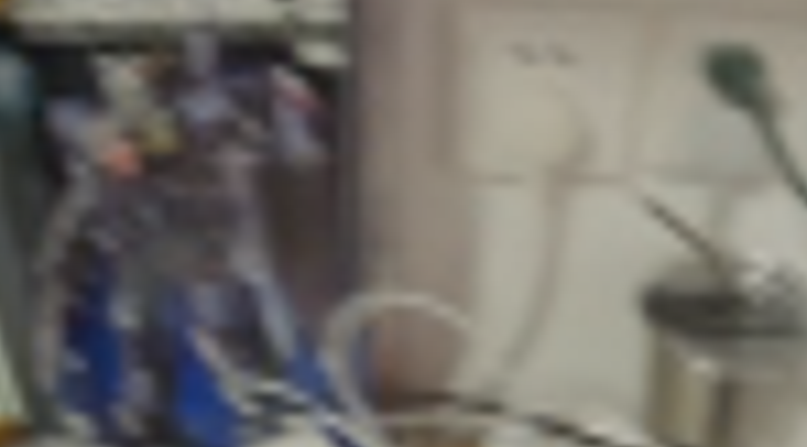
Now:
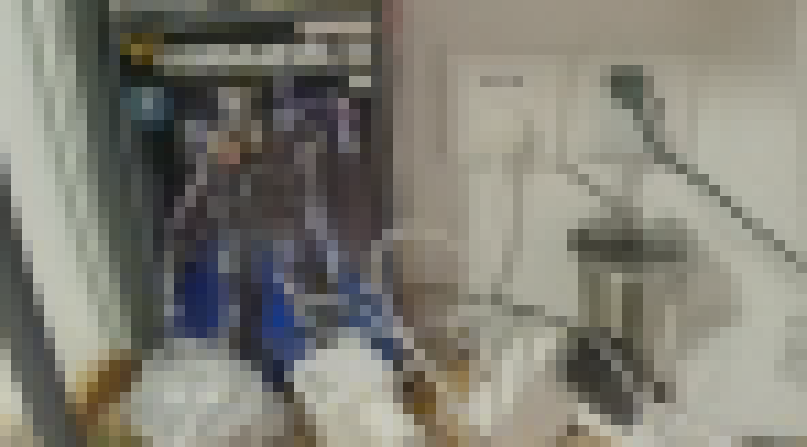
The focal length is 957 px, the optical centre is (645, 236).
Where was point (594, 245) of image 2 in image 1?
[672, 309]
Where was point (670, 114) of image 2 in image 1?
[794, 117]
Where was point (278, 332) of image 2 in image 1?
[204, 414]
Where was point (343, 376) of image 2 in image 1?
out of view
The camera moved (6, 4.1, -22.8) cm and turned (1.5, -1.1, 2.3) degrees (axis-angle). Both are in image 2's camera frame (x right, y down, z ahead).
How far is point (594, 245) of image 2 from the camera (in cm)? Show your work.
Same point in image 1: (672, 309)
Lens distortion: small
Without the rotation = (672, 309) rotated by (-1.5, 1.1, -2.3) degrees = (694, 333)
Shift in x = 694 - 594 = 100 px
Pixels from centre = 694 - 645 = 49 px
Depth = (focal length × move right - pixels from centre × move ahead) / shift = (957 × 6 - 49 × (-22.8)) / 100 = (5742 - (-1117.2)) / 100 = 6859.2 / 100 = 68.6 cm
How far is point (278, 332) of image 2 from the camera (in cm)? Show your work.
Same point in image 1: (204, 414)
Lens distortion: too large to triangulate
Depth by eye ≈ 67.2 cm
